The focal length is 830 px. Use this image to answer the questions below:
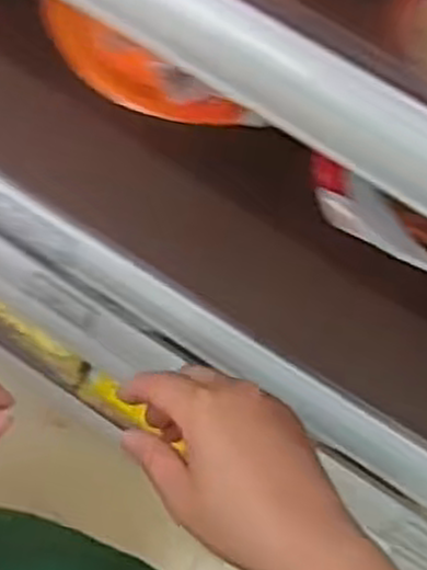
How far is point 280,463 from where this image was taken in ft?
1.309

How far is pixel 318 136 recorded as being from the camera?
369 mm

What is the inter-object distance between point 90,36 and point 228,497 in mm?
285

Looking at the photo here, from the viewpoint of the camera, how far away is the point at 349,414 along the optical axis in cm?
59.5

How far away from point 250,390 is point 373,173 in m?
0.122

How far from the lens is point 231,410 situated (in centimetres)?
40.6

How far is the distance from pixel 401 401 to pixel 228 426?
40.7 cm

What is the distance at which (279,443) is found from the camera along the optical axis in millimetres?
405

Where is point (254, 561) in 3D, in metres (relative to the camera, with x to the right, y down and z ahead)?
(0.016, 0.119, 0.390)

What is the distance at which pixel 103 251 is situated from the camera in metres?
0.573

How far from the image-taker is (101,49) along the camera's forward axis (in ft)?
1.663

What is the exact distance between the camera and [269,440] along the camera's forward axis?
404 mm

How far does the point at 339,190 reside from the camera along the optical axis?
523 millimetres

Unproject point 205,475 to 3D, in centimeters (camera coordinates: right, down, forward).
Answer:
(-0.5, 8.5, 39.8)

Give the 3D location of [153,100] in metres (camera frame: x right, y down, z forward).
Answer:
(-0.037, -0.116, 0.514)
